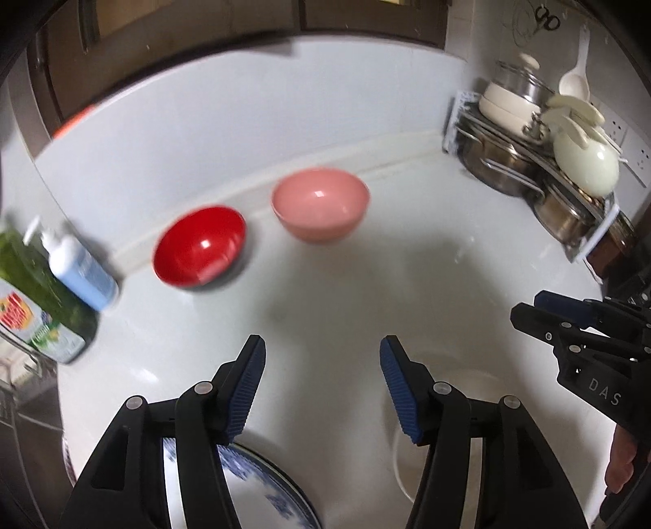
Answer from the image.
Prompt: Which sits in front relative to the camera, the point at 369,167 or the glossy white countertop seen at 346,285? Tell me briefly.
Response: The glossy white countertop seen at 346,285 sits closer.

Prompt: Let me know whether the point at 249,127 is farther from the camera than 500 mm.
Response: No.

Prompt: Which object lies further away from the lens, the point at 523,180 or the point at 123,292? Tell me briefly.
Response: The point at 523,180 is the farther one.

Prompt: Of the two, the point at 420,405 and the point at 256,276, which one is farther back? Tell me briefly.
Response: The point at 256,276 is the more distant one.

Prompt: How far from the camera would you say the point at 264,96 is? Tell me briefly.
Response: Roughly 248 mm from the viewpoint.

